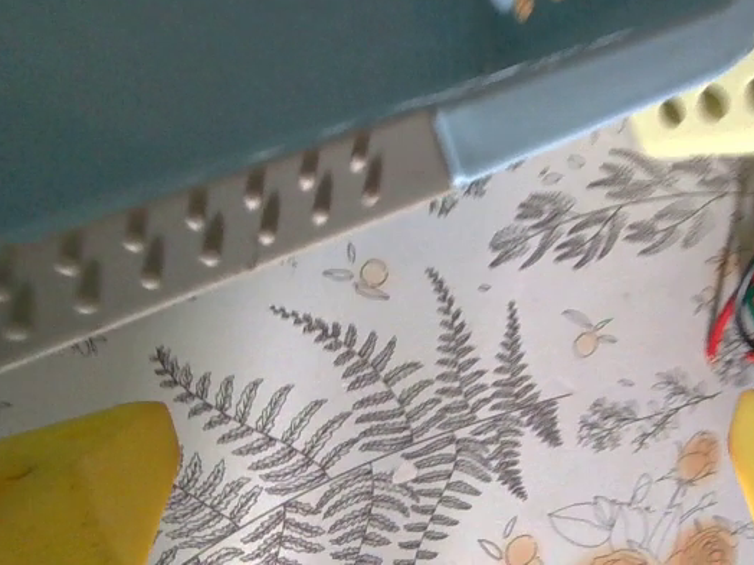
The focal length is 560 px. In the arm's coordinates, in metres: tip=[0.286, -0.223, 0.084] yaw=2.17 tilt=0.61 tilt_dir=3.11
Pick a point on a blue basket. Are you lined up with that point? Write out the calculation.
Blue basket: pixel (335, 19)
Spot straight below the gripper: (362, 354)
Gap right in the image ≈ -0.007 m
Gap up in the image ≈ 0.089 m
Image right, in the arm's axes = (cos(yaw), sin(yaw)) = (cos(2.17), sin(2.17)) = (-0.564, 0.826)
Image up, in the arm's axes = (-sin(yaw), cos(yaw)) = (-0.826, -0.564)
Move = gap right · image right + gap up · image up = -0.007 · (-0.564, 0.826) + 0.089 · (-0.826, -0.564) = (-0.070, -0.056) m
Target = tip + move = (0.286, -0.223) + (-0.070, -0.056) = (0.216, -0.279) m
Distance to move = √((-0.070)² + (-0.056)²) = 0.090 m
Lined up (within 0.02 m)? 0.090 ≥ 0.02, so no
